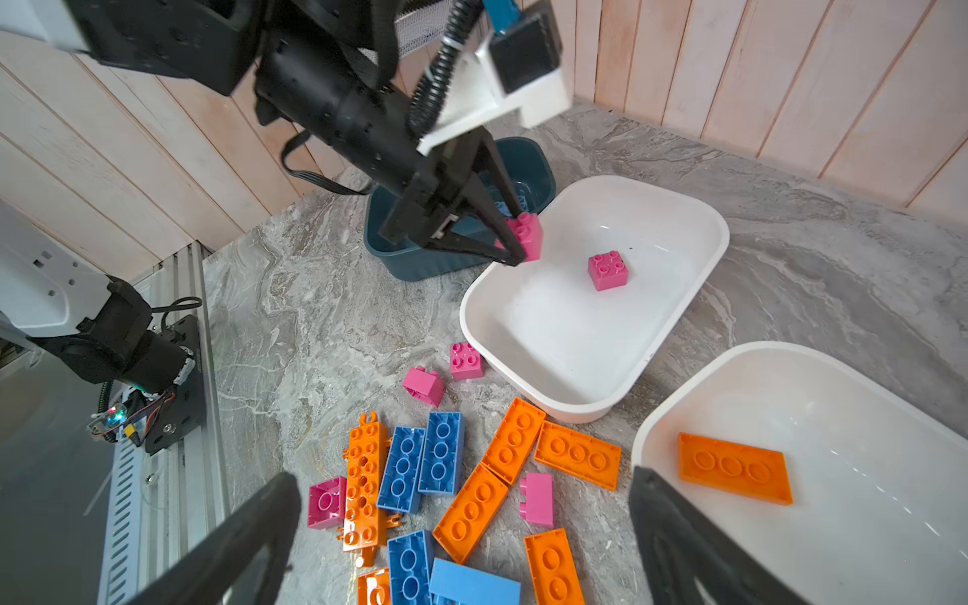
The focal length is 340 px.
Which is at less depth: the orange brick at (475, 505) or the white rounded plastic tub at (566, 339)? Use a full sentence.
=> Measured from the camera, the closer of the orange brick at (475, 505) and the white rounded plastic tub at (566, 339) is the orange brick.
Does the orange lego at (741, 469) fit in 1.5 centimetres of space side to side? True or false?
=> false
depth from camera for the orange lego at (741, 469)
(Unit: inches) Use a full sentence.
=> Seen from the camera, the orange lego at (741, 469) lies at a depth of 9.5 inches.
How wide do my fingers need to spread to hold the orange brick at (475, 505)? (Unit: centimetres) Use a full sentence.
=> The estimated width of the orange brick at (475, 505) is 3.3 centimetres.
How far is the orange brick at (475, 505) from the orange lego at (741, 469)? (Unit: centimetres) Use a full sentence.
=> As the crow flies, the orange brick at (475, 505) to the orange lego at (741, 469) is 19.7 centimetres.
